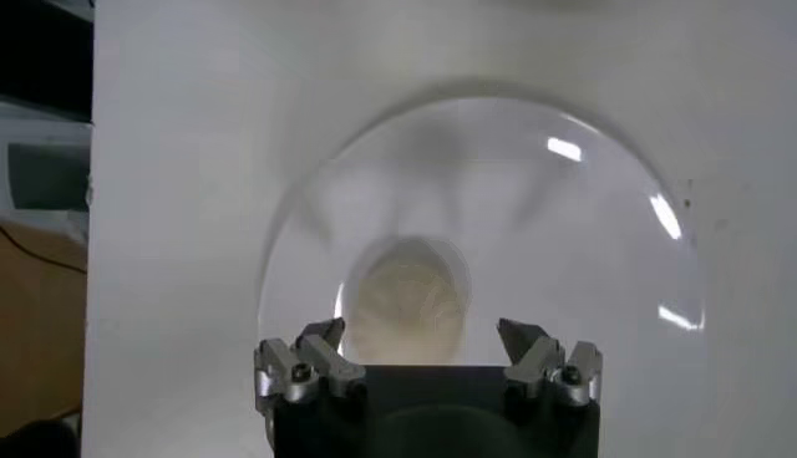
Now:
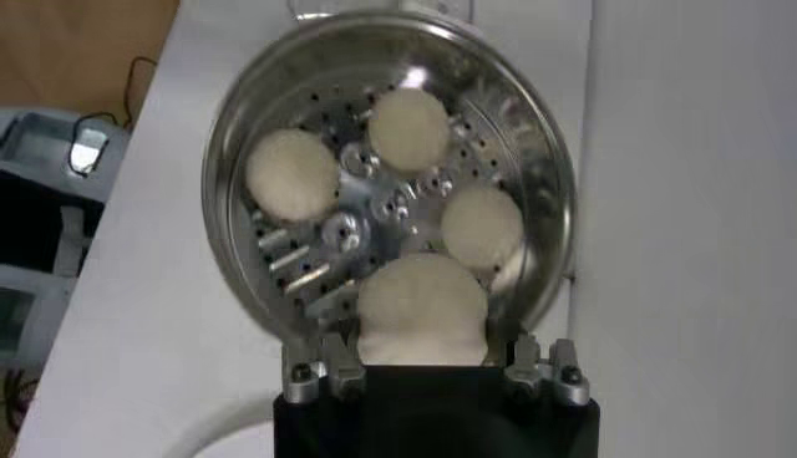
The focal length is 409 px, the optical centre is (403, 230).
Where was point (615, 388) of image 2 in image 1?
out of view
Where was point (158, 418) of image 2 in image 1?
[265, 139]
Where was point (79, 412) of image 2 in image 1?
[157, 141]
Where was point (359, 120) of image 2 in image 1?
out of view
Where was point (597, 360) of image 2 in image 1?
out of view
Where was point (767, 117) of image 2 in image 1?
out of view
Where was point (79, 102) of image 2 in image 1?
out of view
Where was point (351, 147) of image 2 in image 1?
out of view
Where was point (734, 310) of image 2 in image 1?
out of view
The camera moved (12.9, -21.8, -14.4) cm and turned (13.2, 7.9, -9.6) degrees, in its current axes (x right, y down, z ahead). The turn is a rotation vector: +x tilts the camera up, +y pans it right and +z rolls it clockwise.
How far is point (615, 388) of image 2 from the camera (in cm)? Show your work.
In image 1: out of view, so can't triangulate
Estimated depth ~ 47.0 cm
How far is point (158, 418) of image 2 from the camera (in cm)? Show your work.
In image 1: (265, 139)
Lens distortion: small
Without the rotation = (265, 139) rotated by (-13.2, -7.9, 9.6) degrees = (214, 205)
Shift in y = 205 - 418 = -213 px
Pixels from centre = 205 - 230 = -25 px
Depth = (focal length * move down - pixels from centre * move ahead) / shift = (409 * (-21.8) - (-25) * (-14.4)) / (-213) = (-8916.2 - 360) / (-213) = -9276.2 / (-213) = 43.6 cm
